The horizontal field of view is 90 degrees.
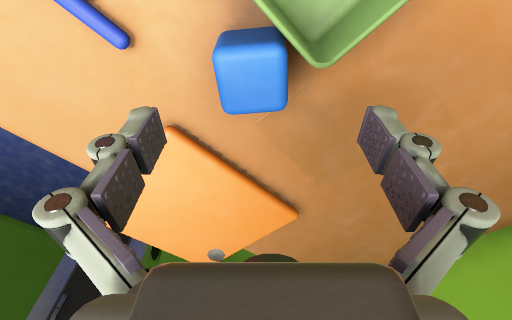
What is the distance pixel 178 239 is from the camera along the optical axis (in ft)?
1.20

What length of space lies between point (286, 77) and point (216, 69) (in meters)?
0.05

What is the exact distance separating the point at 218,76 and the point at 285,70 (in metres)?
0.04

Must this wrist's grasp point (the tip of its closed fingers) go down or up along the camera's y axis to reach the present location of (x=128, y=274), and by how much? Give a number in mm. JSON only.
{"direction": "down", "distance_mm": 52}

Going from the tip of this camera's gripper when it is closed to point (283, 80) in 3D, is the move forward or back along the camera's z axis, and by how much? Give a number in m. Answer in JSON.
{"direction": "forward", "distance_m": 0.035}

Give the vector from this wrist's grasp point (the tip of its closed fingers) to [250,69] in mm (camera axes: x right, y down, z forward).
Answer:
(-7, -39, 29)

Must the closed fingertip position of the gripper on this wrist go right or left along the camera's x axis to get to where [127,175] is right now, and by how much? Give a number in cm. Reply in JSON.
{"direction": "left", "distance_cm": 5.5}

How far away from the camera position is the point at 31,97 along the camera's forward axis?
0.24 m

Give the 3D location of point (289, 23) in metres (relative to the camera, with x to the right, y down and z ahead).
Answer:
(0.023, -0.094, 0.177)

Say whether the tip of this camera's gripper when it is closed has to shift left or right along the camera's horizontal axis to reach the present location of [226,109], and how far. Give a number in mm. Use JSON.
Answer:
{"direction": "left", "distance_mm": 25}

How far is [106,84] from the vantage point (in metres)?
0.23

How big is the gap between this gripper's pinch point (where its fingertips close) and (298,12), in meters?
0.10

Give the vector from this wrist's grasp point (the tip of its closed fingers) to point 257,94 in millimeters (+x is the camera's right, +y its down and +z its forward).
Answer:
(-2, -26, 40)

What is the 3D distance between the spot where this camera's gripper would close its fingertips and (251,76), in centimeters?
4.8

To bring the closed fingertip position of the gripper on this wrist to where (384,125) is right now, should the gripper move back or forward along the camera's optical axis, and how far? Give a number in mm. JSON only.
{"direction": "back", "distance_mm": 22}

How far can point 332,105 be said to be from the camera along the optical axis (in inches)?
9.46

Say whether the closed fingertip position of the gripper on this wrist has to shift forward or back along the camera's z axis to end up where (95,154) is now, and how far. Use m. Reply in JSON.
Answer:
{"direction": "back", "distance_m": 0.036}

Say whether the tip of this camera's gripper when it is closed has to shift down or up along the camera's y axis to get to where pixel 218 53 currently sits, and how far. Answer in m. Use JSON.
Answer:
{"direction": "up", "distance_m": 0.048}

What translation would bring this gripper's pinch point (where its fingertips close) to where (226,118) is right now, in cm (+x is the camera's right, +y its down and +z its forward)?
(-3.2, -2.1, 11.1)

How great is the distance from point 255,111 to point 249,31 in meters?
0.06
